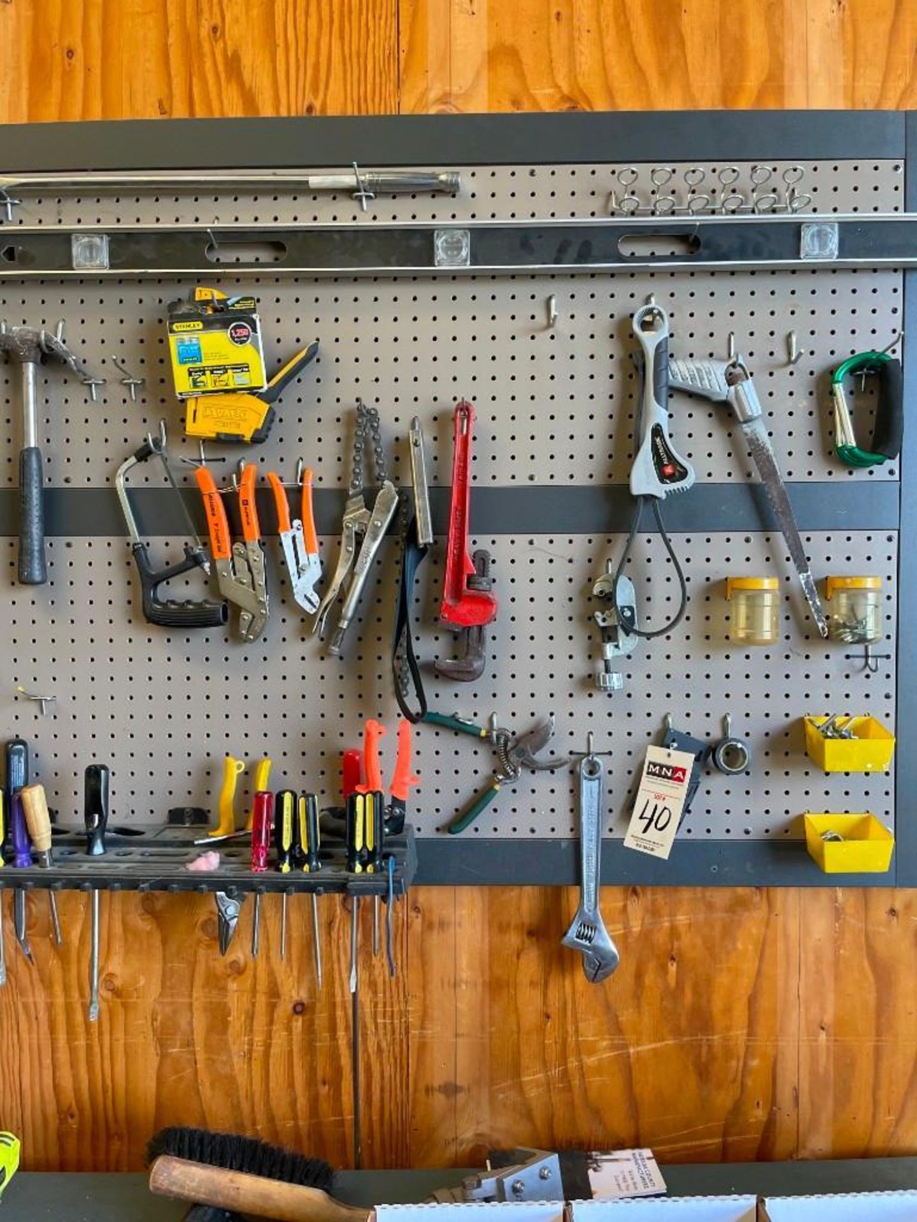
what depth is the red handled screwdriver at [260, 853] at The camera is 1.29 meters from the red handled screwdriver at [260, 853].
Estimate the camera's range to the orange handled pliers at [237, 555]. It's about 1.37 meters away.
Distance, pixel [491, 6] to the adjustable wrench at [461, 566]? About 0.75 meters, straight-line.
